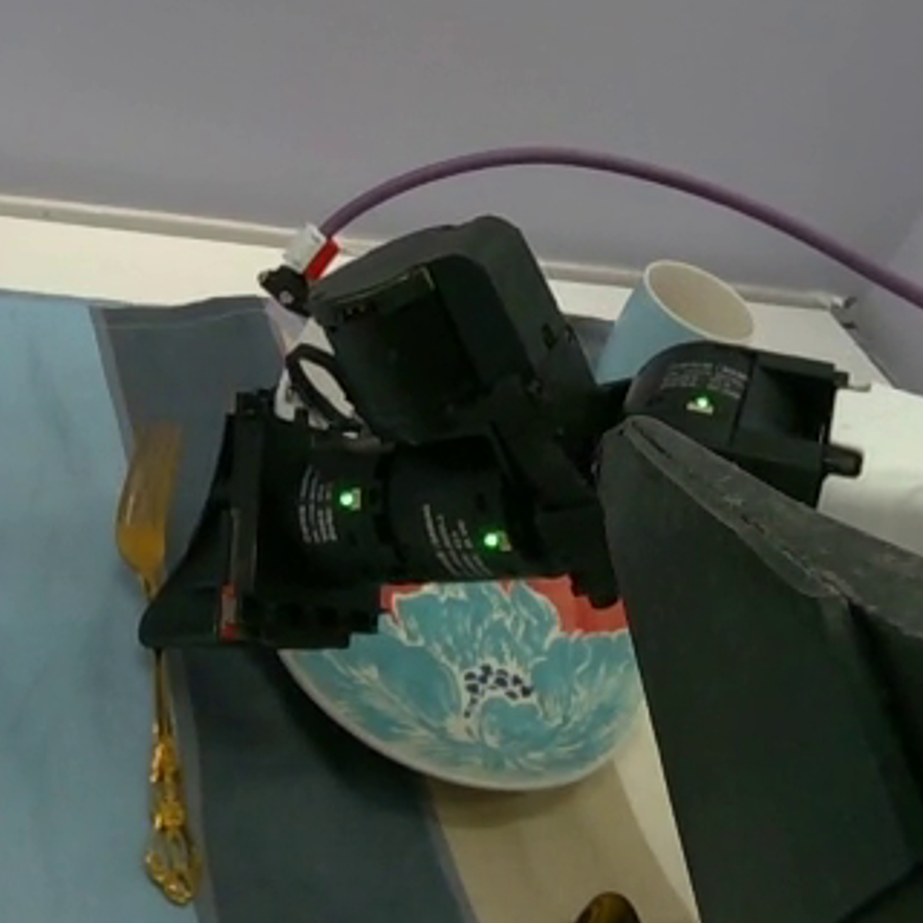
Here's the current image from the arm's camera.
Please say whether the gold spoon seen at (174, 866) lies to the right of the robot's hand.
no
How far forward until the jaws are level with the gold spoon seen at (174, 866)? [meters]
0.029 m
